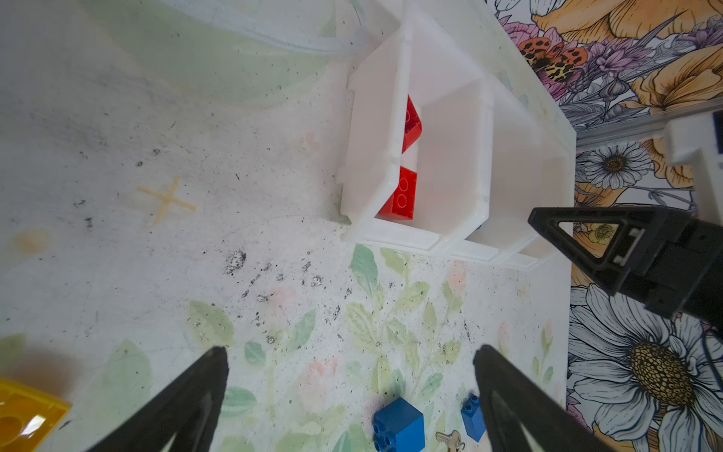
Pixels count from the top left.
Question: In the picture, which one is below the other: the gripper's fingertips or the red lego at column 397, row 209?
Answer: In the picture, the gripper's fingertips are below the red lego at column 397, row 209.

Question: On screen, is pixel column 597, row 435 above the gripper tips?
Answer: No.

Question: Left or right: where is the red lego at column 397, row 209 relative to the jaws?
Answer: Looks like right.

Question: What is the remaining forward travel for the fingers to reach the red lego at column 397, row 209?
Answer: 0.168 metres ahead.

